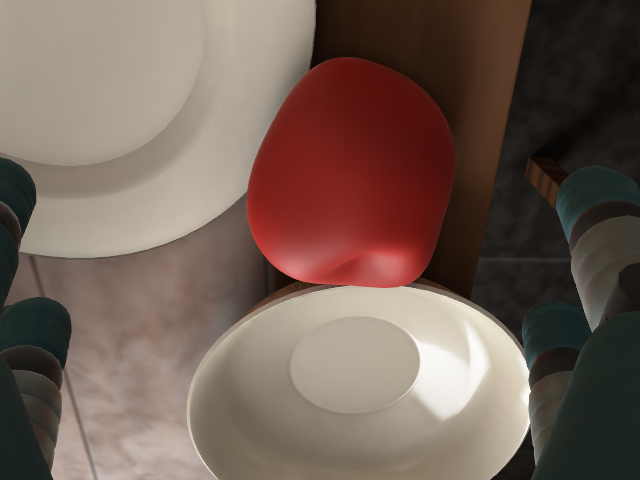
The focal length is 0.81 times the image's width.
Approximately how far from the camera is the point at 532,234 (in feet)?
4.035

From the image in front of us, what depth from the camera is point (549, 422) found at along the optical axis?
0.342 feet

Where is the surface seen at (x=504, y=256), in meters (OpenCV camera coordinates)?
(0.442, 0.040, 1.258)

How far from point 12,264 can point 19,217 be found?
16 mm

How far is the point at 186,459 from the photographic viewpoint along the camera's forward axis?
37.5cm

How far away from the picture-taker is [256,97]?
0.767ft

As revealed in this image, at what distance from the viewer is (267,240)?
204 millimetres

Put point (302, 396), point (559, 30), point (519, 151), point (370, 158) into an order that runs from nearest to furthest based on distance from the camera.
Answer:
point (370, 158) → point (302, 396) → point (559, 30) → point (519, 151)

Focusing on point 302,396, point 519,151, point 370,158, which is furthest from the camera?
point 519,151

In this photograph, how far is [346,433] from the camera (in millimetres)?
349

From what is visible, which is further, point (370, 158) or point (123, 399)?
point (123, 399)

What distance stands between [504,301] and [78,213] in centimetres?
122.7

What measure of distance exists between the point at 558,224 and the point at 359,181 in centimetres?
116.2

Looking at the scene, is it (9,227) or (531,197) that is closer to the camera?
(9,227)

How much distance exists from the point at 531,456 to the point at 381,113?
172.2 centimetres

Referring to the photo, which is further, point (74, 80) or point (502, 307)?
point (502, 307)

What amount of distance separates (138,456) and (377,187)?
29.2 cm

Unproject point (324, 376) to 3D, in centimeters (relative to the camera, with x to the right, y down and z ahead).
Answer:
(0.3, 8.6, 32.9)

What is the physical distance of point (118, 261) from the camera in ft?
0.956

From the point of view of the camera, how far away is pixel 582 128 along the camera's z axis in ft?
3.623

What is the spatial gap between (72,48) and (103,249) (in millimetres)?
97

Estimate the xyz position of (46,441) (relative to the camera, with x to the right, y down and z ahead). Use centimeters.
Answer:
(-5.2, 3.8, 10.0)

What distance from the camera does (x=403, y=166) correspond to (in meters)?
0.193
